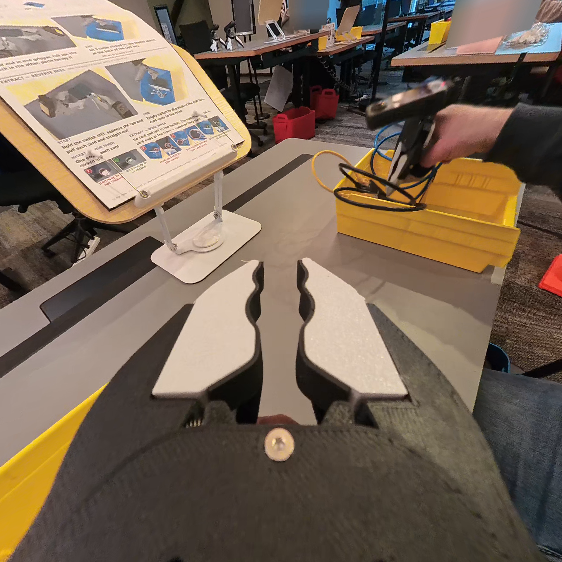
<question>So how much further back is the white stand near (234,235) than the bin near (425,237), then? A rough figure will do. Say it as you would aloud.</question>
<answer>fourteen centimetres</answer>
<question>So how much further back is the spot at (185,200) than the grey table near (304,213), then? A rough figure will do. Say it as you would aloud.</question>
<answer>eleven centimetres</answer>
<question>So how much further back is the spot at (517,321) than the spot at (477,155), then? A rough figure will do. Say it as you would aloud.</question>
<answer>thirty-two centimetres</answer>
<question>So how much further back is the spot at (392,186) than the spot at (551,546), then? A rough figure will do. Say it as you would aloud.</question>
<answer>twenty-one centimetres</answer>
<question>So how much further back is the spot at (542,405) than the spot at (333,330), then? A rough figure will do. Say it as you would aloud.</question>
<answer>twenty-two centimetres</answer>
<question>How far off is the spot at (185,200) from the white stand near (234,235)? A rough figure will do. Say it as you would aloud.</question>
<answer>twenty-six centimetres</answer>
